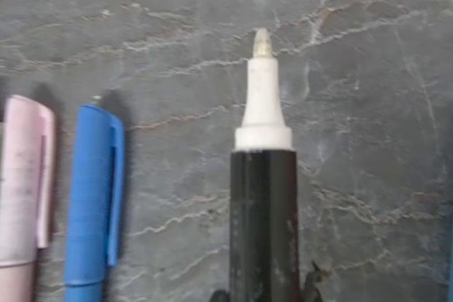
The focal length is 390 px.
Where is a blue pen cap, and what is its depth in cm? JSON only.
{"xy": [97, 143], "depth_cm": 14.4}
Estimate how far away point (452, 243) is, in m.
0.12
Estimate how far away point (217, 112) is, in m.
0.15
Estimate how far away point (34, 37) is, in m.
0.17
